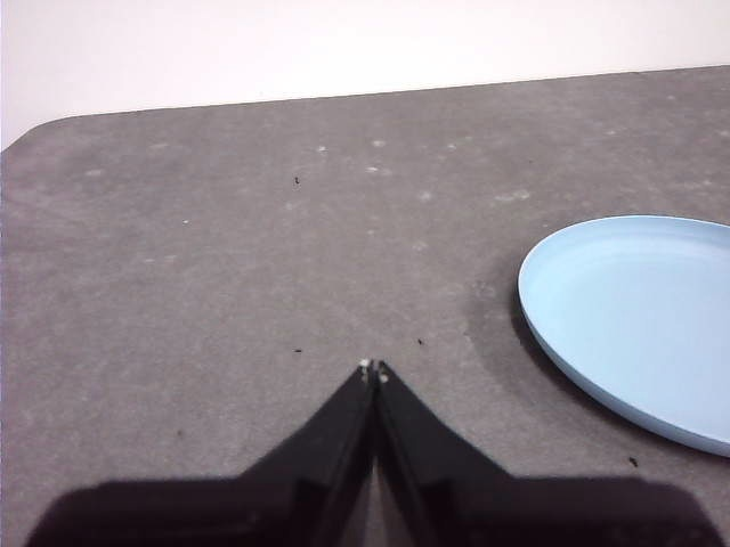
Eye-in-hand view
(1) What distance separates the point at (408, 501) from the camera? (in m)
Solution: Estimated at 0.081 m.
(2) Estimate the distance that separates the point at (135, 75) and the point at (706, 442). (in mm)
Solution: I get 724 mm.
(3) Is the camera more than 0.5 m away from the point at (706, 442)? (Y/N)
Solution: N
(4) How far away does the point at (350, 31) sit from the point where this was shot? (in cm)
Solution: Depth: 68.8 cm.
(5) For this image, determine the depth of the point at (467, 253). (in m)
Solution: Roughly 0.385 m.
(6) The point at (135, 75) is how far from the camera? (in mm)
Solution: About 680 mm from the camera.
